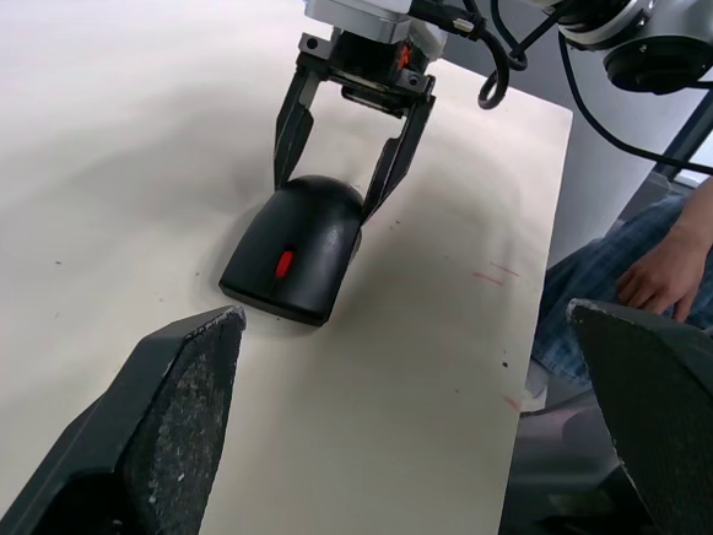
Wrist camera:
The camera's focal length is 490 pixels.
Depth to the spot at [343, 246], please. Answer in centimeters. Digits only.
25.7
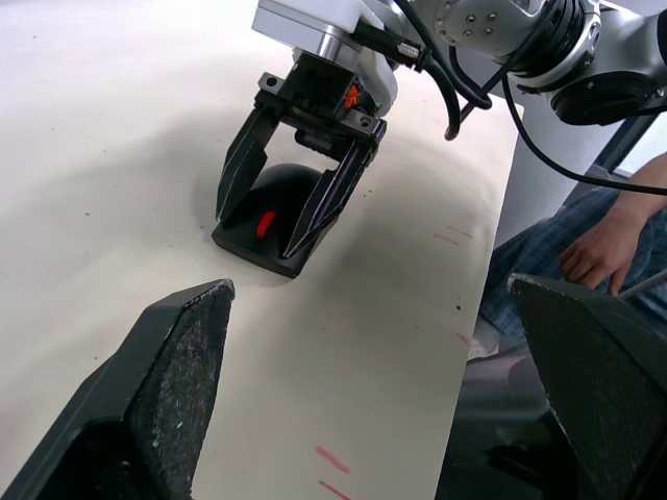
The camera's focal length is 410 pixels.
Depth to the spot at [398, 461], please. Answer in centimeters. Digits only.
17.3
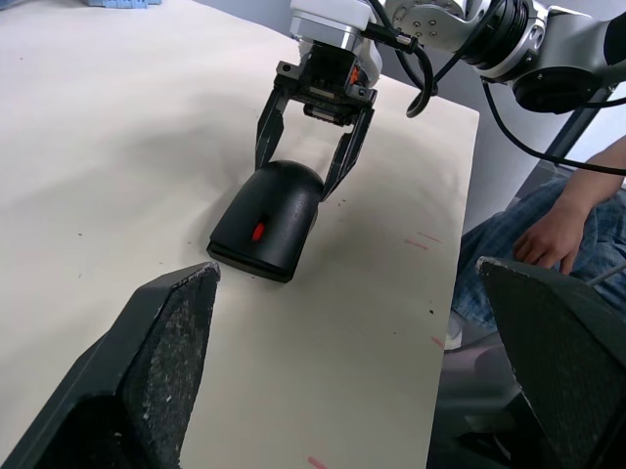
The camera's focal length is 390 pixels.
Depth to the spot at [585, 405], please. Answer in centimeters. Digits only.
6.5
